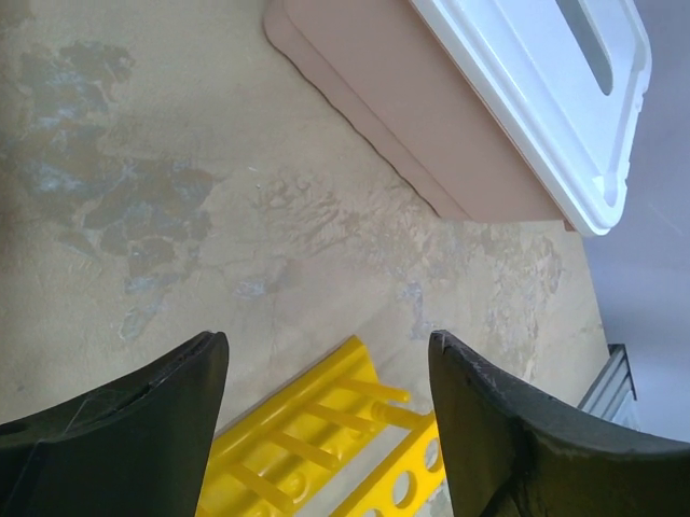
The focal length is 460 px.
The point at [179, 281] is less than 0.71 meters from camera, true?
Yes.

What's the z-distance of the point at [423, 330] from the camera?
42.7 centimeters.

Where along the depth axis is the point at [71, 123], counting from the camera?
25.6 centimeters.

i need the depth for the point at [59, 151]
25.1 centimeters.

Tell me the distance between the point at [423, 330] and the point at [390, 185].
13.5 centimeters.

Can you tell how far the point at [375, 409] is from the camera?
35.8 centimeters.

